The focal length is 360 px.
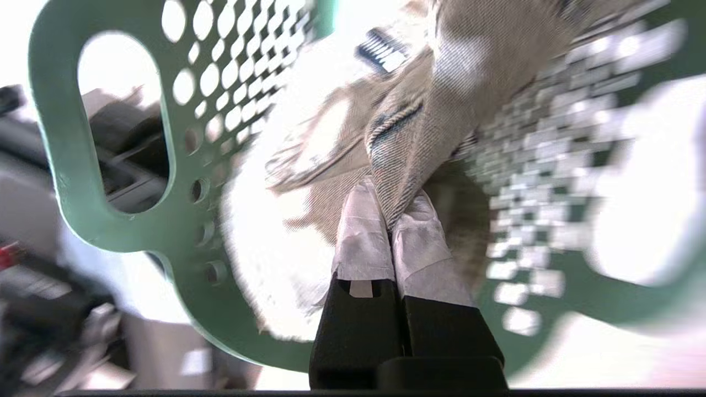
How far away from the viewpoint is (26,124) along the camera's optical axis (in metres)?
0.392

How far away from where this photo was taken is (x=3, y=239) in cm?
35.8

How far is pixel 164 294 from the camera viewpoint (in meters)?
0.392

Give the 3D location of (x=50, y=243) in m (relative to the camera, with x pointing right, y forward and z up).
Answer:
(-0.310, 0.357, -0.047)

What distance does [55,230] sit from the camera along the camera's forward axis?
1.148 feet

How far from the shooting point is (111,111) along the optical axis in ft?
1.601

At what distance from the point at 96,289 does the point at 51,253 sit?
0.057 meters

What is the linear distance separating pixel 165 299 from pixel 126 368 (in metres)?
0.125

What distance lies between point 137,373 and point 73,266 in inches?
6.28

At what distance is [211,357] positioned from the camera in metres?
0.442

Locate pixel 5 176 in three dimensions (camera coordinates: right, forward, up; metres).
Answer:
(-0.322, 0.324, 0.020)

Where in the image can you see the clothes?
(440,83)

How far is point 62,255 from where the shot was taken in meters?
0.364

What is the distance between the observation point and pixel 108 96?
0.535 metres
